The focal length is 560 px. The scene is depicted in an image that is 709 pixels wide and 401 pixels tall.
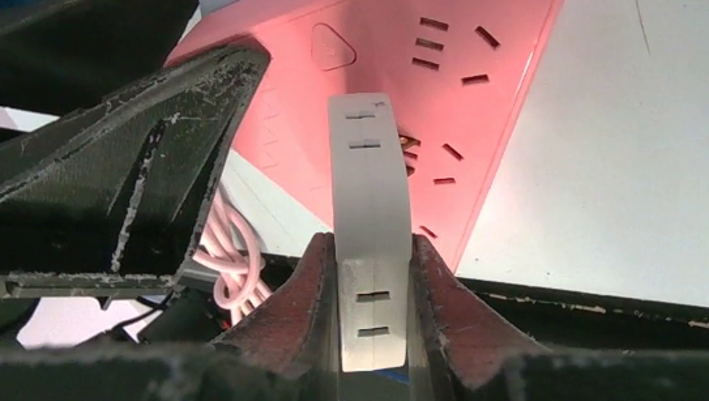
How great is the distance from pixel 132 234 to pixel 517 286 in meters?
0.16

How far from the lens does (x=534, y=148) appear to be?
19.2 centimetres

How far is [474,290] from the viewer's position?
266 millimetres

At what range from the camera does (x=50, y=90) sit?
203 mm

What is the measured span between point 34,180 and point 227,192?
221 mm

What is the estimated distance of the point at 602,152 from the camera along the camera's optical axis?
0.575 feet

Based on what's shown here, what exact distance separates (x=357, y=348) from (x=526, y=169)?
0.10 m

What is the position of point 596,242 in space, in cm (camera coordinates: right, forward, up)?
(8.7, 19.9, -1.5)

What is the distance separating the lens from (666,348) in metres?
0.21

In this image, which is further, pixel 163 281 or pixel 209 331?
pixel 209 331

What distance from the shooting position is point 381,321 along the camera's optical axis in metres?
0.14

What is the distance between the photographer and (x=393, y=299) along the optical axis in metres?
0.14

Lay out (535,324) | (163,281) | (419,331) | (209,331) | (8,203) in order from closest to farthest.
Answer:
(419,331)
(8,203)
(163,281)
(535,324)
(209,331)

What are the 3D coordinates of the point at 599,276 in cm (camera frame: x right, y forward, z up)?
(9.2, 20.7, -2.8)

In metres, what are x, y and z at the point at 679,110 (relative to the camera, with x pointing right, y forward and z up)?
(0.091, 0.151, 0.025)

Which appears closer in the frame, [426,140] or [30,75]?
[426,140]

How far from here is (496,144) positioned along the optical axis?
15.6cm

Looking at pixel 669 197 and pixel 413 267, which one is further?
pixel 669 197

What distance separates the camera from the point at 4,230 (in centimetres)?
15.8

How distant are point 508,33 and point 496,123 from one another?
0.086 ft

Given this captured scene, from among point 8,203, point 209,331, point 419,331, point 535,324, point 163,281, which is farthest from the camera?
point 209,331

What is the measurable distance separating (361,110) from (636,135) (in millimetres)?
85
